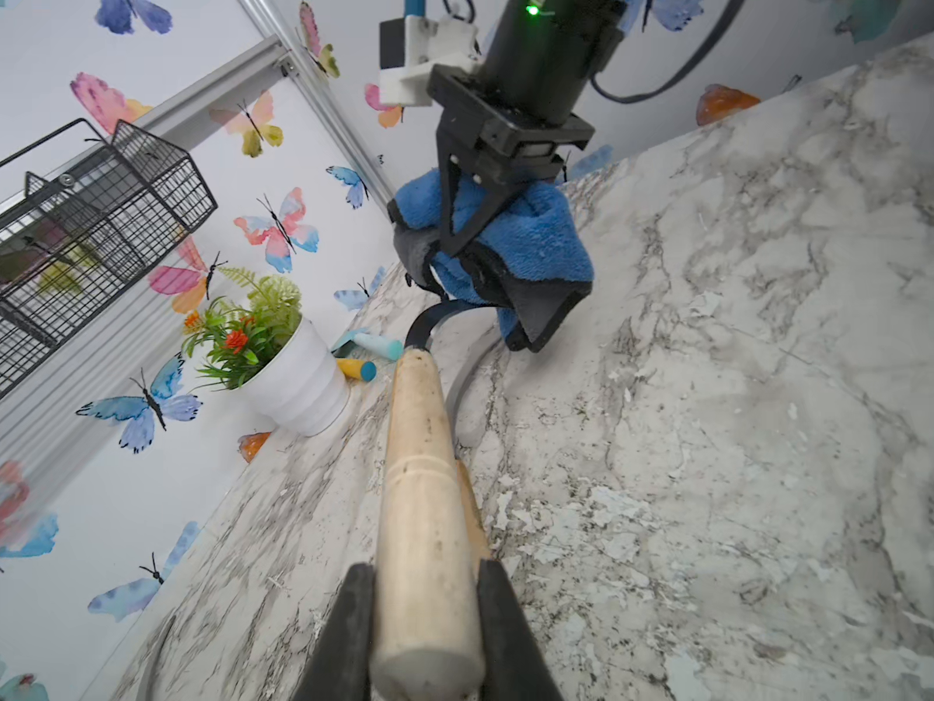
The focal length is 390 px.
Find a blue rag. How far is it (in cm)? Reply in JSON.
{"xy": [524, 269], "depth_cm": 23.3}
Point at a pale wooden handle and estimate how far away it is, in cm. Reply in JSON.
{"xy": [427, 655], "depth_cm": 6.3}
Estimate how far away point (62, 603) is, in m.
0.477
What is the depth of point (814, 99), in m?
0.371
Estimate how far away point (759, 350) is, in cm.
24.5
